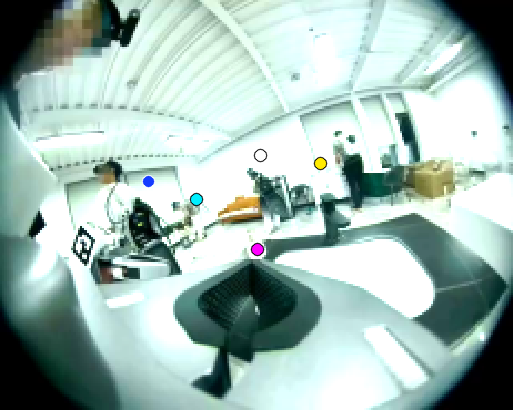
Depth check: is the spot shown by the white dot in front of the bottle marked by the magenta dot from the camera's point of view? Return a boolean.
false
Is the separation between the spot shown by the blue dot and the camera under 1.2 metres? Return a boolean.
false
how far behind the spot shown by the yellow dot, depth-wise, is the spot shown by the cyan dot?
Just about 1.37 metres.
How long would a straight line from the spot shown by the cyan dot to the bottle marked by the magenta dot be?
approx 4.48 metres
